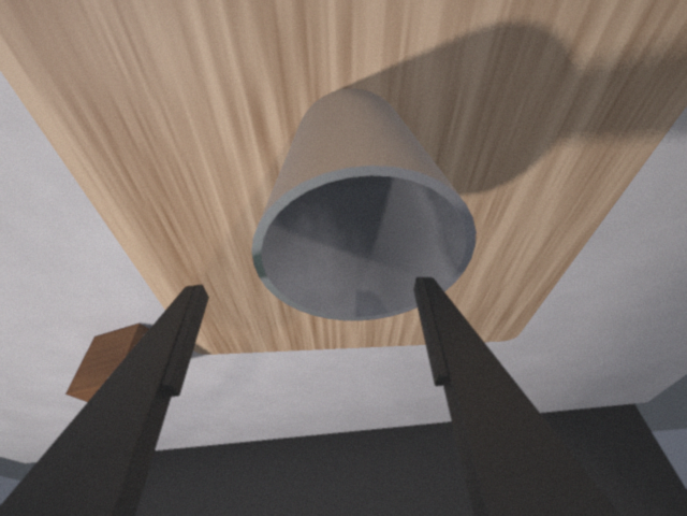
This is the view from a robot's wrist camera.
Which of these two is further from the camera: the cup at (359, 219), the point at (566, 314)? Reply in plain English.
That would be the point at (566, 314).
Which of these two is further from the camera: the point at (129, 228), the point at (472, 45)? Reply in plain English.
That would be the point at (129, 228).
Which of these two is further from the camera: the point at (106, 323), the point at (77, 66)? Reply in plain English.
That would be the point at (106, 323).
